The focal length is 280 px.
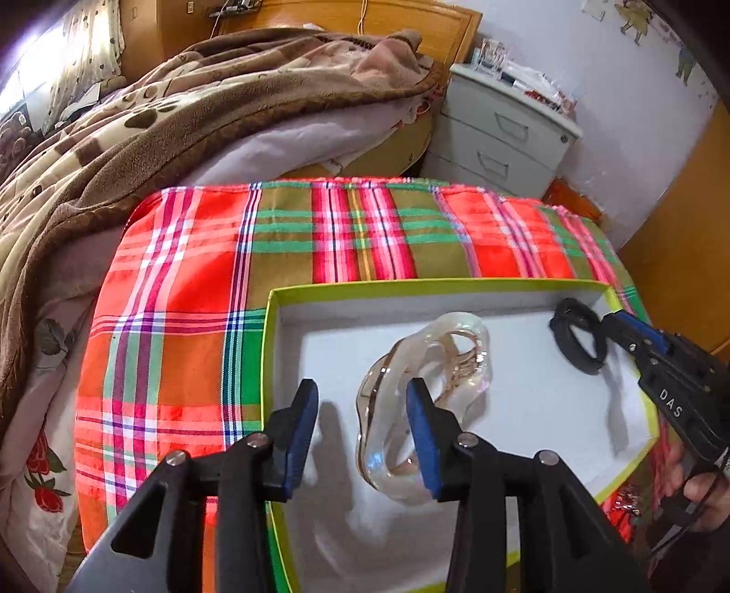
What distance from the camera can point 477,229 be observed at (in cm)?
21.1

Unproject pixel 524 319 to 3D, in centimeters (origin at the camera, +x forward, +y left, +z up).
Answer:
(18.2, -12.1, -0.4)

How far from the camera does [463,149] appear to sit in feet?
2.258

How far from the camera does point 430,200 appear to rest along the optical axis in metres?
0.226

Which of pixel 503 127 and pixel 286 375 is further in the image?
pixel 503 127

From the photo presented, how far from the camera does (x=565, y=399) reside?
0.505 feet

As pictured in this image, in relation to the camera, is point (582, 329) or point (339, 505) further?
point (582, 329)

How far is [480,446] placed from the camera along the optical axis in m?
0.072

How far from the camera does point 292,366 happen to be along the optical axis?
143 millimetres

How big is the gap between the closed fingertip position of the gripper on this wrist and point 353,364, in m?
0.021

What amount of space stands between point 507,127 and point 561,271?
2.059 feet

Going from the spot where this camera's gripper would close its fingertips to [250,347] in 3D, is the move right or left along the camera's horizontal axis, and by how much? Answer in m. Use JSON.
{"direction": "left", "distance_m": 0.061}

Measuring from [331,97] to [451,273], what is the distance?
0.387 meters

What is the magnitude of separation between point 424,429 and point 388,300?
0.081 meters

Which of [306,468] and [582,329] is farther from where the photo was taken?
[582,329]

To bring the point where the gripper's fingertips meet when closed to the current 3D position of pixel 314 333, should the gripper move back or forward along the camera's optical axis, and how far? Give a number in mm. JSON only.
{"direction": "forward", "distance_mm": 25}

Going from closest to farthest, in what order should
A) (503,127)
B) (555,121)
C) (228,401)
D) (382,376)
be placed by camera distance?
(382,376) < (228,401) < (555,121) < (503,127)

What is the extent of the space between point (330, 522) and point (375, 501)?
2.4 cm

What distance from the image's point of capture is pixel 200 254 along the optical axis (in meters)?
0.165

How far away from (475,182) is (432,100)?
290mm

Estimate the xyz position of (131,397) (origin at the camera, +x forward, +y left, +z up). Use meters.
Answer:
(0.115, 0.132, -0.048)

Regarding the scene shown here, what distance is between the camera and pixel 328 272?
0.587 feet

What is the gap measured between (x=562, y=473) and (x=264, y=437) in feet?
0.299

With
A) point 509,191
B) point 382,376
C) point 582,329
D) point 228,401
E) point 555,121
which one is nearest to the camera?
point 382,376

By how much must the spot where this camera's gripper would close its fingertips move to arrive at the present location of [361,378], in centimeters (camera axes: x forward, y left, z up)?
(1.6, 0.0, 0.0)

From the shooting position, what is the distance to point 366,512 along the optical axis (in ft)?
0.365

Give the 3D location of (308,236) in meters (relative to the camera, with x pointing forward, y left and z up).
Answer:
(0.188, 0.037, 0.054)
